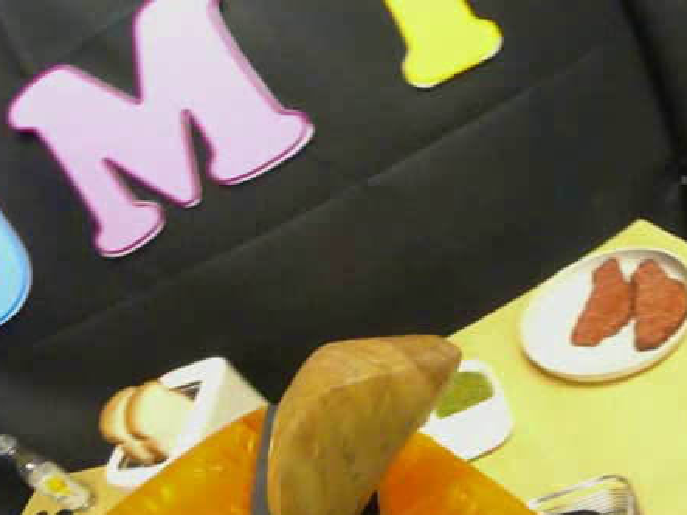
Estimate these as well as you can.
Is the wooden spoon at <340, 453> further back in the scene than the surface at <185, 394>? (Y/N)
N
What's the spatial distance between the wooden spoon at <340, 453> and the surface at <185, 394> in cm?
49.8 centimetres
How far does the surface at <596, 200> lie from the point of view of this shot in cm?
77.1 centimetres
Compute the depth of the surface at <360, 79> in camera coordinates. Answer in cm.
63.3 centimetres
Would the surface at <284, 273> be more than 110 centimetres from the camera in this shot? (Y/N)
N
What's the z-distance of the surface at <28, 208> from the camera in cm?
59.1 centimetres
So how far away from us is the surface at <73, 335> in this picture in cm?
66.7 centimetres
